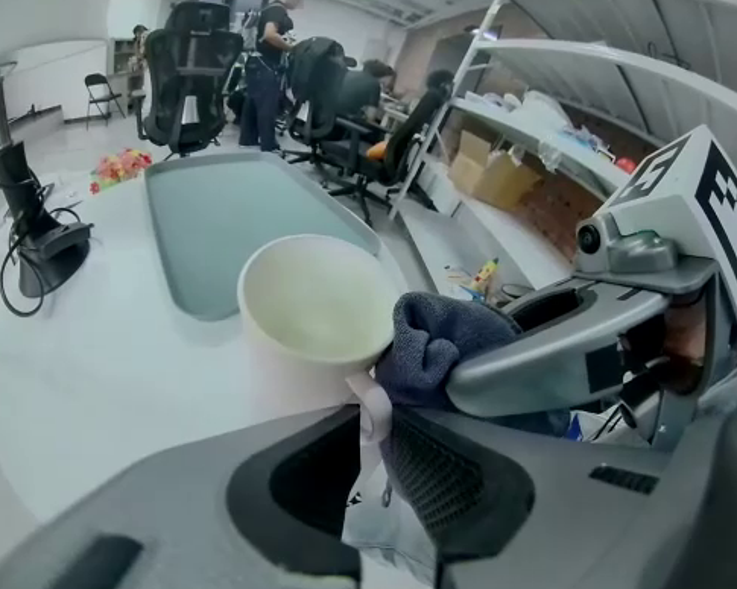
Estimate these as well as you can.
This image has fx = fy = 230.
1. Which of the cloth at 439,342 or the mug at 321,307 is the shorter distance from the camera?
the cloth
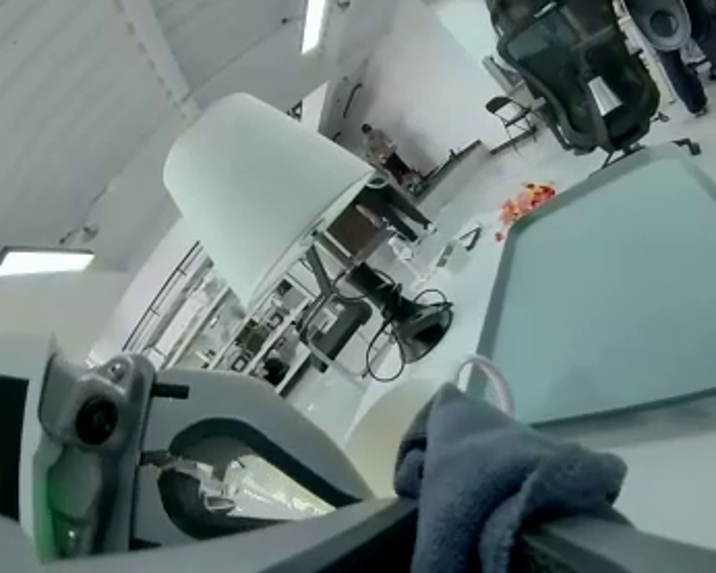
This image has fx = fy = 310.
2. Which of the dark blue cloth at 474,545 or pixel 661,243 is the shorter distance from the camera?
the dark blue cloth at 474,545
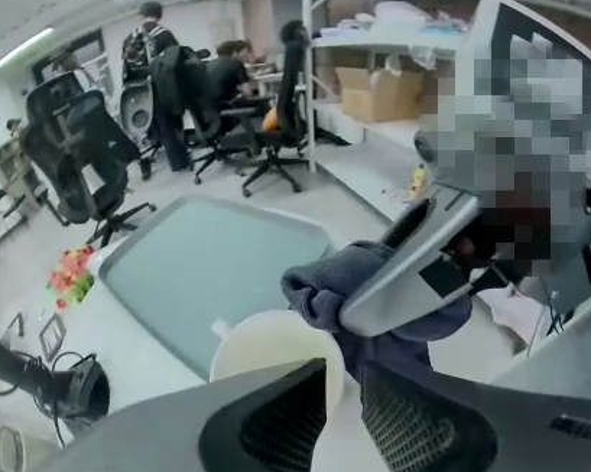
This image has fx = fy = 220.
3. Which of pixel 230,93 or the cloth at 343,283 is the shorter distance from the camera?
the cloth at 343,283
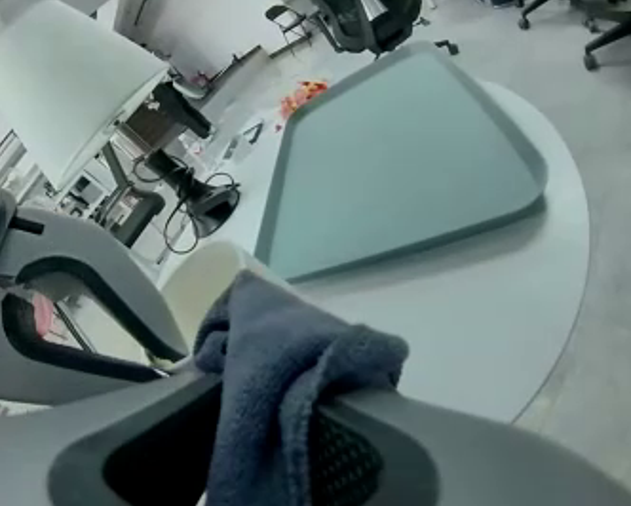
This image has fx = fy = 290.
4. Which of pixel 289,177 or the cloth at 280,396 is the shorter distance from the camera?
the cloth at 280,396
